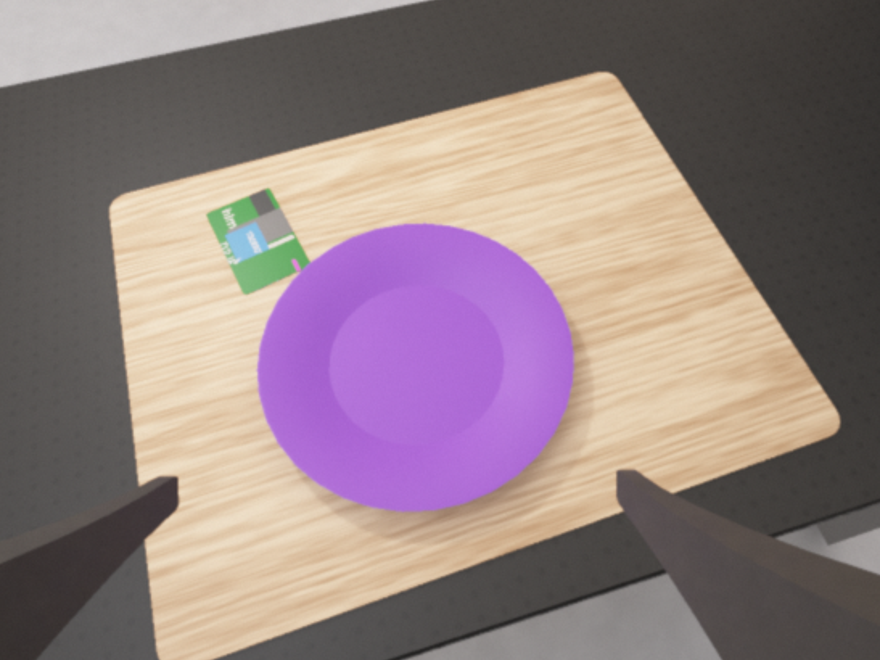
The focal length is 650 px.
Input: Along the gripper's pointing direction, how far is the fingertip plane from the plate @ (415, 367)?
Output: Roughly 28.2 cm ahead of the tips.
Input: Along the gripper's pointing direction, how far is the fingertip plane from the card @ (258, 240)?
Output: Roughly 34.5 cm ahead of the tips.
Input: Along the gripper's pointing direction, how far is the fingertip plane from pixel (248, 406)?
Output: Roughly 27.6 cm ahead of the tips.
